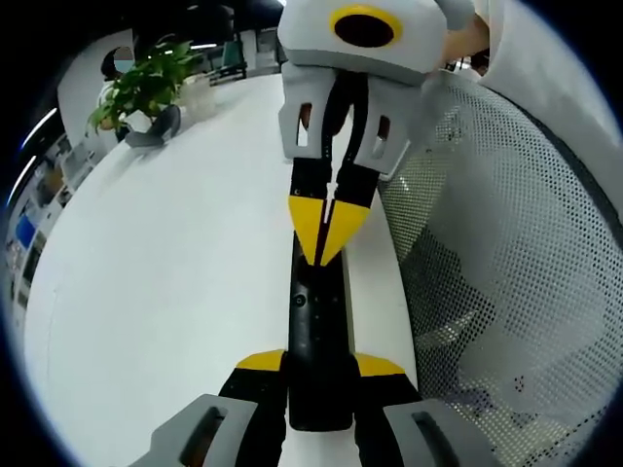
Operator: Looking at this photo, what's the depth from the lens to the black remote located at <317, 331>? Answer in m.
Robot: Around 0.12 m.
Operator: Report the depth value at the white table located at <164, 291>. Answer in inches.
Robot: About 6 in from the camera.
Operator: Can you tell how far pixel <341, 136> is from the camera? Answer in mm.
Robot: Maybe 293 mm.
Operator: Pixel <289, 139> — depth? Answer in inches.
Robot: Maybe 4 in.
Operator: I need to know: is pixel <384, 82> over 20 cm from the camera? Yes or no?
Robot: No
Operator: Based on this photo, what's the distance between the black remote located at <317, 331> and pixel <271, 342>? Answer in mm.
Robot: Around 36 mm.
